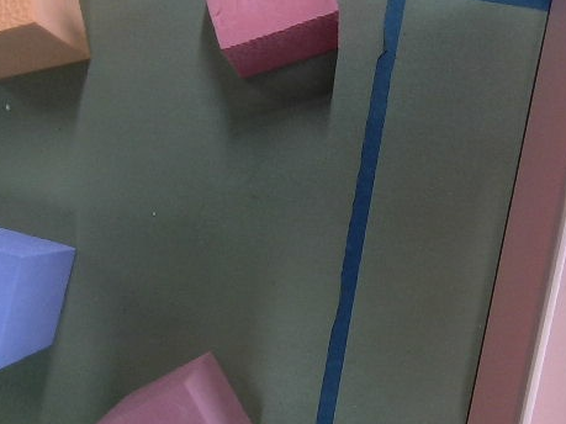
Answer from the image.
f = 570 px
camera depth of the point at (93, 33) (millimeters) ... 345
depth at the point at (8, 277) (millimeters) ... 289
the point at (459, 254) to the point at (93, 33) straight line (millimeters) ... 248
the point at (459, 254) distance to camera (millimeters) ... 324
